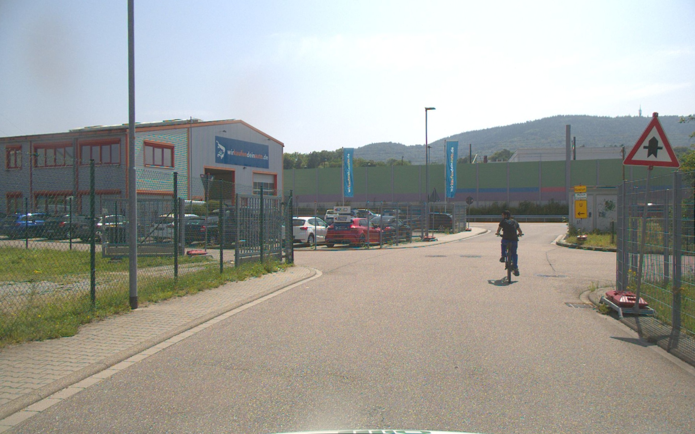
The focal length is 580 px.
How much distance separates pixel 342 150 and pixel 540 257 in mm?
43476

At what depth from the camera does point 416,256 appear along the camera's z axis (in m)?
20.4

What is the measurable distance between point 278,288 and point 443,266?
6.82m

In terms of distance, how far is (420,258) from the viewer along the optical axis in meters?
19.6

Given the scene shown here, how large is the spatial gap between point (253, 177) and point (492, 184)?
33.3m

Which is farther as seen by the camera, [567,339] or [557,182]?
[557,182]

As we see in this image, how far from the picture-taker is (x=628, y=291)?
9.57 m

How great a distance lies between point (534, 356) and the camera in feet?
21.2

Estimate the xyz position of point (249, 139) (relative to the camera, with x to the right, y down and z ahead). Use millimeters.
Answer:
(-9140, -6218, 51392)

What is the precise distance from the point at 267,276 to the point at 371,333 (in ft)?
21.0

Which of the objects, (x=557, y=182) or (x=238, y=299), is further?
(x=557, y=182)

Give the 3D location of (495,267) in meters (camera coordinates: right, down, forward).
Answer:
(4.09, 1.48, 16.83)

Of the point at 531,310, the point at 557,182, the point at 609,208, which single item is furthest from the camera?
the point at 557,182

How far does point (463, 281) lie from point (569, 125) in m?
61.3

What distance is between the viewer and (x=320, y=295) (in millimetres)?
10708

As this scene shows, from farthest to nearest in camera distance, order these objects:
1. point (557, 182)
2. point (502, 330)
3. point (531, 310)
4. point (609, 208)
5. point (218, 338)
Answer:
point (557, 182), point (609, 208), point (531, 310), point (502, 330), point (218, 338)

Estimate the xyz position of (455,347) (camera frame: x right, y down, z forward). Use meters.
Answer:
(1.19, 1.48, 6.79)

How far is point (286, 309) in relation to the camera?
916 centimetres

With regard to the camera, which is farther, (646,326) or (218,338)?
(646,326)

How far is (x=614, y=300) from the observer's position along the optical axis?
31.6 ft

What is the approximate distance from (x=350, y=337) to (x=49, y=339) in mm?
3461

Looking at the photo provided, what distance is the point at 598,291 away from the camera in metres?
11.8

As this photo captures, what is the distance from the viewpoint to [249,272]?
13547mm
